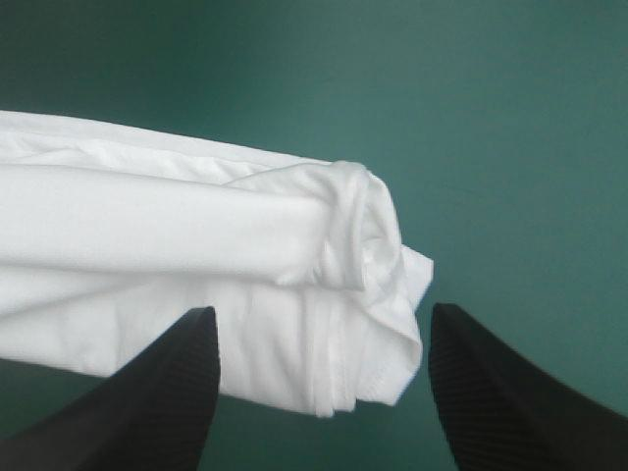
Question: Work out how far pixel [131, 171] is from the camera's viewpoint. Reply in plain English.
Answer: It's about 0.257 meters away.

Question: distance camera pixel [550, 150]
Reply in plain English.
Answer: Somewhere near 0.244 meters.

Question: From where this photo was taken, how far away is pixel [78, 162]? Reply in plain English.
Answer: 0.258 meters, roughly.

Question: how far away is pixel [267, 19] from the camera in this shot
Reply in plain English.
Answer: Its depth is about 0.257 meters.

